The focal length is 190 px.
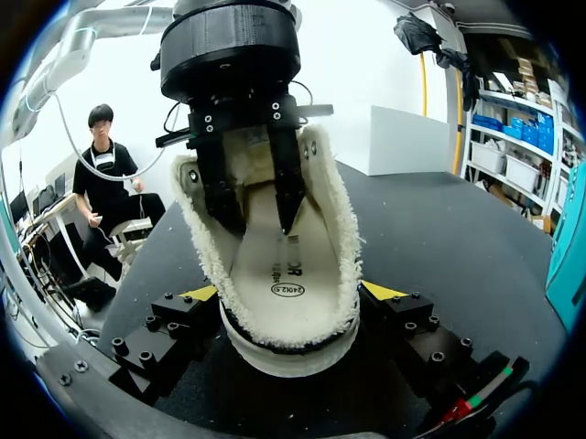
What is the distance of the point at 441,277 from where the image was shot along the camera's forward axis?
4.75 inches

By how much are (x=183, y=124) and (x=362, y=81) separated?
53.34 inches

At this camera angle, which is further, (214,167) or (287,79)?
(214,167)

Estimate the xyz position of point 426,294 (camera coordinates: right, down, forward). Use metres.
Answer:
(0.097, 0.057, 0.110)

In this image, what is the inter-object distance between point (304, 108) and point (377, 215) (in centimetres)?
15.1

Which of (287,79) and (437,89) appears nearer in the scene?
(287,79)

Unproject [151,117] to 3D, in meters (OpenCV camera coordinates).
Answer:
(-1.095, -0.766, 1.028)

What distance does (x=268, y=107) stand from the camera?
0.116 meters

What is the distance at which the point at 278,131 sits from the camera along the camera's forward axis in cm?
12.7

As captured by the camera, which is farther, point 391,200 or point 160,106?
point 160,106

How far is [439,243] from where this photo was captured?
0.159 meters

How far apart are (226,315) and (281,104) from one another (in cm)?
13.1

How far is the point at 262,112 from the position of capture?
0.117m

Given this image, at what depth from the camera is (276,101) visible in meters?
0.116

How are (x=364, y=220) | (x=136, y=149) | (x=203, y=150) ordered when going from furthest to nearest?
(x=136, y=149)
(x=364, y=220)
(x=203, y=150)

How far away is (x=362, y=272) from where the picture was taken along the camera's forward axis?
0.462 feet

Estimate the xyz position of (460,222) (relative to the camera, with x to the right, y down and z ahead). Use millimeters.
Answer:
(223, 7, 190)

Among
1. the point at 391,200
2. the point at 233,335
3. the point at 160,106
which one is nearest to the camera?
the point at 233,335

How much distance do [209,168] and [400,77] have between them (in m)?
1.649

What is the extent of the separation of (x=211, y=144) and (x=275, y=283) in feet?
0.332

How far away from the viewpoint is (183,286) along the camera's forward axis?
130 millimetres

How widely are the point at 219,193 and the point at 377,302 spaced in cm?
12.6

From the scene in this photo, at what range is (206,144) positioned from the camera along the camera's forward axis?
0.393 feet
